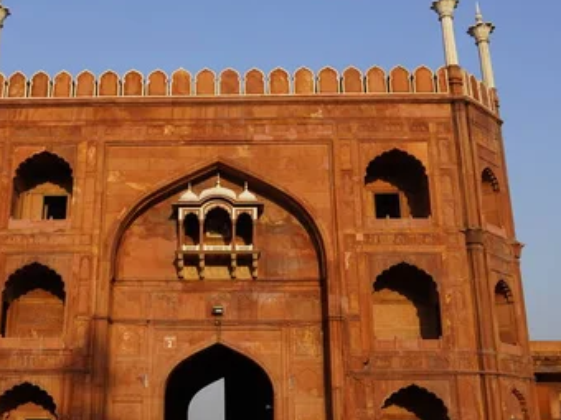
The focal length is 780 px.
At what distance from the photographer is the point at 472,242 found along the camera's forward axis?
15.2m

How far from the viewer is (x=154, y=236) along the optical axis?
15525 millimetres

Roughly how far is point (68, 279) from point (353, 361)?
554 cm

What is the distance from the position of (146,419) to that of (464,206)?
23.9 feet

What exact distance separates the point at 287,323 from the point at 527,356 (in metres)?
4.70

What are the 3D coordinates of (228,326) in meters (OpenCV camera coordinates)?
(-1.00, 2.25, 14.96)

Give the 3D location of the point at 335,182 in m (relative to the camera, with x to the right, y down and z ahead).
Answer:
(1.08, -0.56, 15.62)

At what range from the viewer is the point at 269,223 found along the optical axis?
51.8ft

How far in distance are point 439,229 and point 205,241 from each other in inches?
181

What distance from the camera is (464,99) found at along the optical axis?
16197 mm

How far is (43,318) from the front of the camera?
15.4 metres

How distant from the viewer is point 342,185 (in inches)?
614

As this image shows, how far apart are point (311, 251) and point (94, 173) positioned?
459 centimetres

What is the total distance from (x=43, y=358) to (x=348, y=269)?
5958 mm

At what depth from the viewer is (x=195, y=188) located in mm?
15914

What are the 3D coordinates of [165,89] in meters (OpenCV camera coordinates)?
(-2.40, -2.53, 16.15)

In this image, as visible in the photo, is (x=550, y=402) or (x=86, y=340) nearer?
(x=86, y=340)

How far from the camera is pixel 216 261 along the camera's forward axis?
15351 millimetres

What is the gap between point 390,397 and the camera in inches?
576
